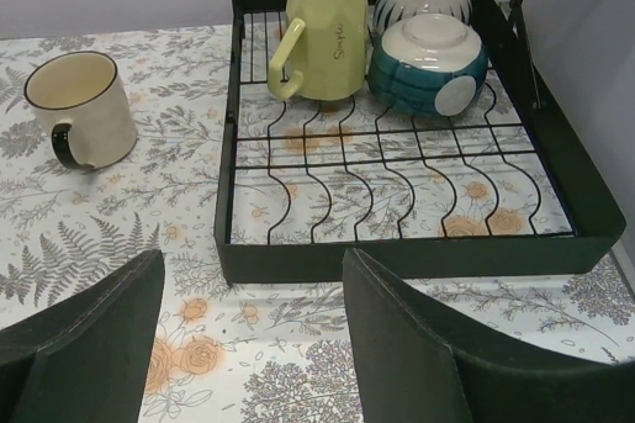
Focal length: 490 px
<question>Suppose the black dish rack near (571, 249) moved straight down the image without any sideways drift. Would it end up in the left half of the frame?</question>
<answer>No</answer>
<question>Which way should I slide the crop box to centre the cream mug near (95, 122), left or right?</question>
<answer>Left</answer>
<question>If only the right half of the picture were kept, would the part of the black dish rack near (571, 249) be cropped out?</question>
<answer>No</answer>
